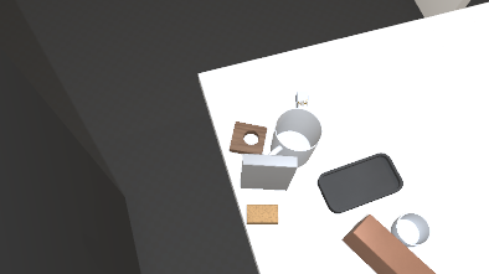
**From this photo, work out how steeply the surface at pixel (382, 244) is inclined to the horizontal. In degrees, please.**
0

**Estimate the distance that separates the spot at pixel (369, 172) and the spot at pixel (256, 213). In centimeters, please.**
22.0

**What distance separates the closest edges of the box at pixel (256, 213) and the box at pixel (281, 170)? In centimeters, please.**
3.1

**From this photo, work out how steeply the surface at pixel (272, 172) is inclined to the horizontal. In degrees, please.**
90

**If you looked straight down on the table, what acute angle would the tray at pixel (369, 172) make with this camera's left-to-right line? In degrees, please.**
21

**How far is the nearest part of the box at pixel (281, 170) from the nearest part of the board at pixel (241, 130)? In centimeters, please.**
4.2

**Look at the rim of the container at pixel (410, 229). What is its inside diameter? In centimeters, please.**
5.2

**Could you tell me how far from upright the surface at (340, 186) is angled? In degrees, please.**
90

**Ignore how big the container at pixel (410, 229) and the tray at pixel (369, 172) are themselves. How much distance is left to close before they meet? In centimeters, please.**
4.2

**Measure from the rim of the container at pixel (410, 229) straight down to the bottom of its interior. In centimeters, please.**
3.3

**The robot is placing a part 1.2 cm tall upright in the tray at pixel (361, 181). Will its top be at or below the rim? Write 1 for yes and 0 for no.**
0

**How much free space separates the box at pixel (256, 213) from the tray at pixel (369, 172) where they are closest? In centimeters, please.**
8.4

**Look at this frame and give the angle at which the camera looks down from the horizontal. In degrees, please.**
65

